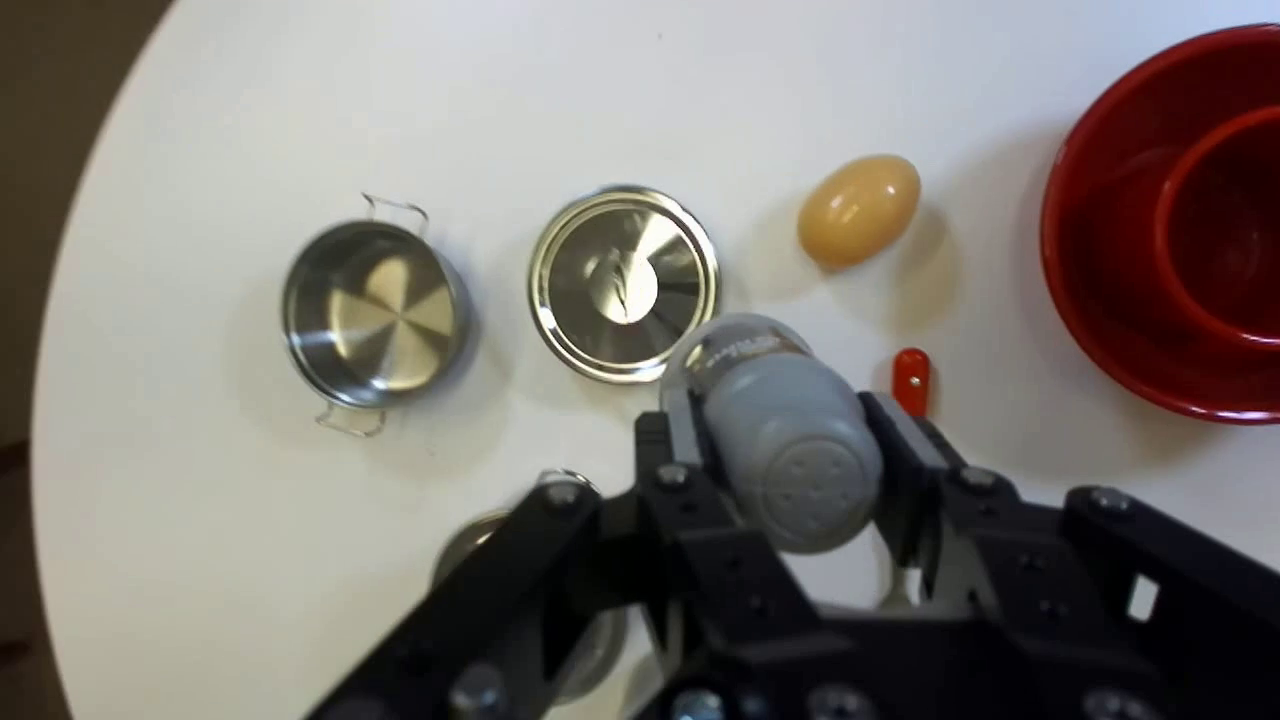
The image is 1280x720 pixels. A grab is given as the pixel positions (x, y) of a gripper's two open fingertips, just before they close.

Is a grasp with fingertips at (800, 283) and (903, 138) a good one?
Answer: Yes

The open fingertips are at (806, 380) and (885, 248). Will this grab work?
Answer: No

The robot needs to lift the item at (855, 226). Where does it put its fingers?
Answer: [[822, 157], [889, 271]]

